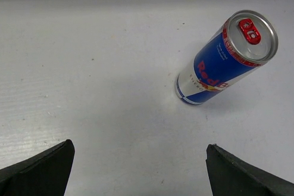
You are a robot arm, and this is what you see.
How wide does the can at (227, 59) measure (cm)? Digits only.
4.7
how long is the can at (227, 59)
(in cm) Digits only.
13.4
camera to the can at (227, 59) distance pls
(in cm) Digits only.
20.9
